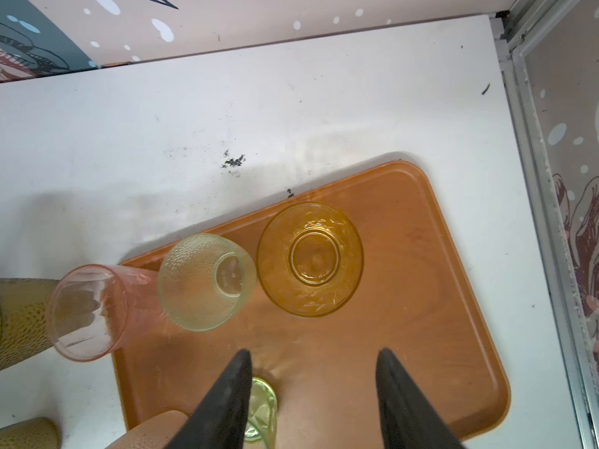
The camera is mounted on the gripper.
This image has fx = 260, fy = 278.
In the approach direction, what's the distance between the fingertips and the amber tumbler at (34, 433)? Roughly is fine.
around 8cm
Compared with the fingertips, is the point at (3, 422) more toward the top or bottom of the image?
bottom
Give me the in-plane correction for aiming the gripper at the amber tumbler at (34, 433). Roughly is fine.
28cm left, then 21cm down
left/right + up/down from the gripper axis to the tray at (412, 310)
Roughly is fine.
11cm right, then 12cm down
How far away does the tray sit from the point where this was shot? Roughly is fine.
around 28cm
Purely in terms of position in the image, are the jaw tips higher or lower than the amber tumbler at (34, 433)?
higher
